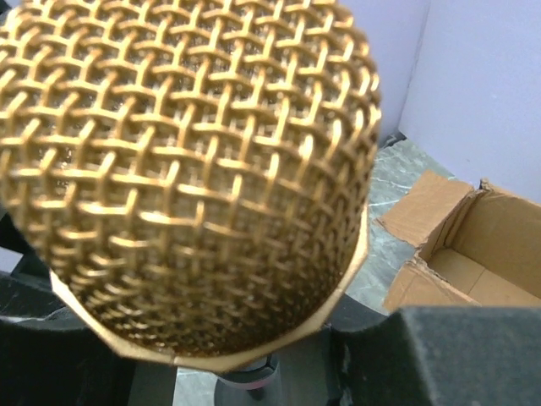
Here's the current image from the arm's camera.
Could you estimate how far the point at (538, 19) is from the camera (cm)? 43.5
Give the depth of the point at (122, 390) relative to the camera. [cm] 6.9
What's the camera's distance to the point at (466, 156) (cm)? 61.3
Distance of the point at (538, 344) from the lens (cm)? 3.4
From this vantage point, how far off is the point at (415, 95) (cm)? 66.1
The point at (422, 91) is how far from the camera (cm)? 64.5
